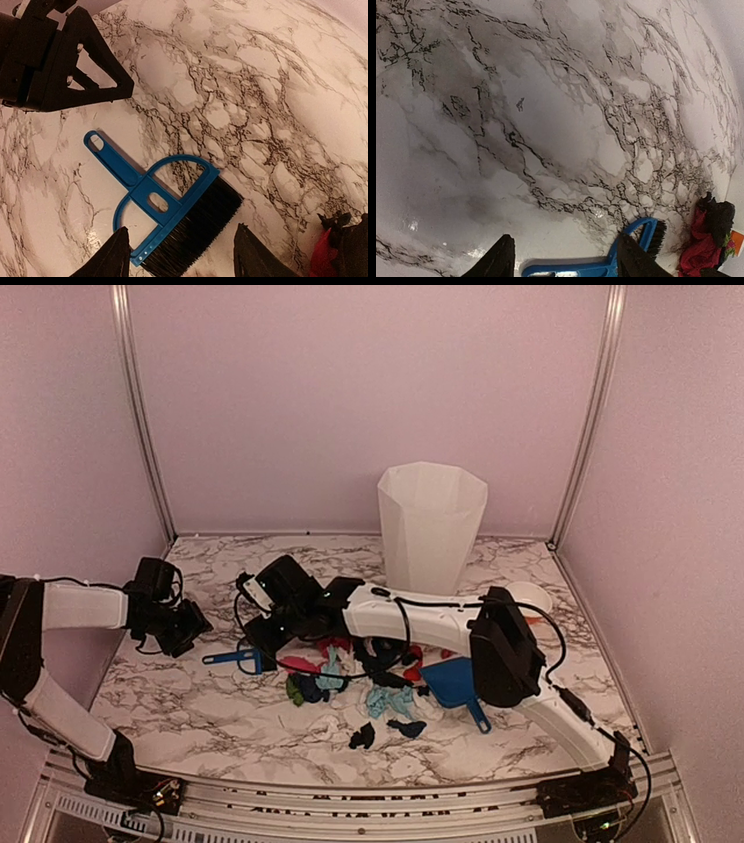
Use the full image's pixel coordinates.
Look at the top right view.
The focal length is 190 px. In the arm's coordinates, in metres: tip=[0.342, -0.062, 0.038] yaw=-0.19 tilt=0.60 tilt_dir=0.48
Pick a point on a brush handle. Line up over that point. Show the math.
Brush handle: at (577, 268)
Where the gripper would land: (543, 220)
Gap right in the picture ~ 0.024 m
Gap up in the picture ~ -0.049 m
Picture right, in the arm's axes = (cos(yaw), sin(yaw)) = (cos(-0.19), sin(-0.19)) = (0.982, -0.189)
Picture up, in the arm's axes = (-sin(yaw), cos(yaw)) = (0.189, 0.982)
Move = gap right * picture right + gap up * picture up = 0.024 * (0.982, -0.189) + (-0.049) * (0.189, 0.982) = (0.014, -0.053) m
New position = tip + move = (0.342, -0.062) + (0.014, -0.053) = (0.356, -0.115) m
Distance to move = sqrt(0.014**2 + (-0.053)**2) = 0.055 m
Lined up to begin with (within 0.02 m)? 0.055 >= 0.02, so no
